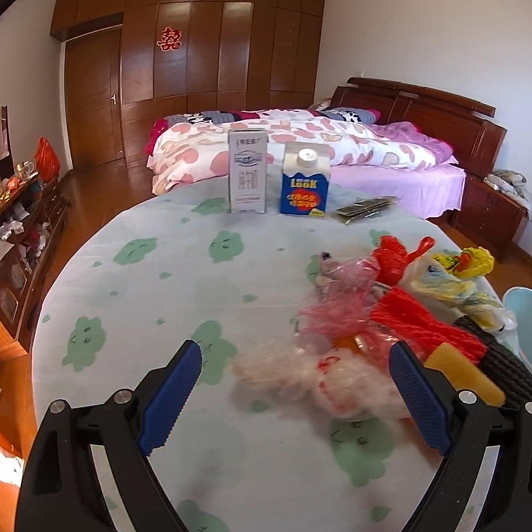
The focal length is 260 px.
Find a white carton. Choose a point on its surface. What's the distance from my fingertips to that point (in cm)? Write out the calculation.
Where the fingertips would meet: pixel (294, 342), depth ≈ 13.1 cm
White carton: pixel (248, 177), depth ≈ 35.9 cm
Ahead = object depth - fingertip depth = 35.9 - 13.1 = 22.8 cm
Right of the fingertips ≈ -6.7 cm
Down from the fingertips ≈ -17.6 cm
Distance = √(ahead² + right² + down²) = √(22.8² + (-6.7)² + (-17.6)²) = 29.6 cm
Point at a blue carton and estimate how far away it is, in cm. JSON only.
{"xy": [304, 186], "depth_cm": 37.9}
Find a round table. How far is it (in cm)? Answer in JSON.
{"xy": [133, 292], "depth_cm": 24.1}
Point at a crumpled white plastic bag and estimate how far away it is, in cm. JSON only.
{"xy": [324, 381], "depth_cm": 15.2}
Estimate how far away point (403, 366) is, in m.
0.10
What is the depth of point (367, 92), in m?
2.28
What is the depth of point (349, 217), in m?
0.40
